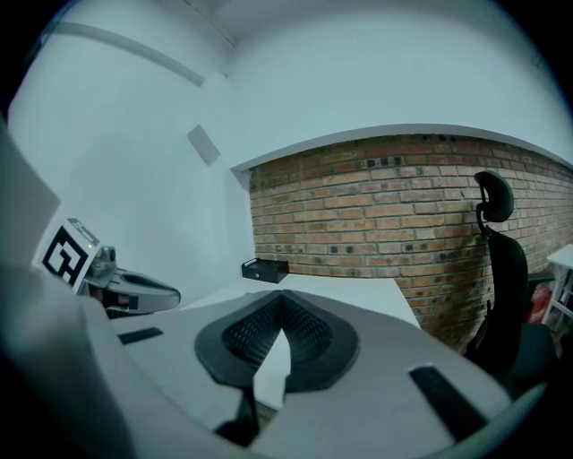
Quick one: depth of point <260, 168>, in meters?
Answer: 0.832 m
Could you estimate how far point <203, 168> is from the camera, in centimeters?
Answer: 72.5 cm
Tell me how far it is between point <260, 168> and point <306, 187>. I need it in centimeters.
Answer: 34.3 cm
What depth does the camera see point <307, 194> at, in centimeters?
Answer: 71.0 cm
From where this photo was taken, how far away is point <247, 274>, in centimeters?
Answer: 73.3 cm
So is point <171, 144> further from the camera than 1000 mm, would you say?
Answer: No
